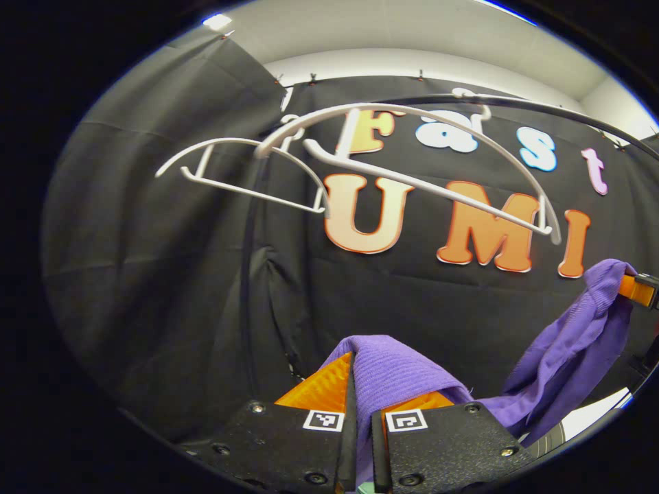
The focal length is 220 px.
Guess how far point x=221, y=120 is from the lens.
~59.6cm.
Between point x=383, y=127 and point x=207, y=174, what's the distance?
~64.7cm.
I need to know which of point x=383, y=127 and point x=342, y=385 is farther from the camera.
Point x=383, y=127.
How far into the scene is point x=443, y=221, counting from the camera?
~62.2cm.
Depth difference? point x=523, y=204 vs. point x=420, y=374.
~39.6cm.
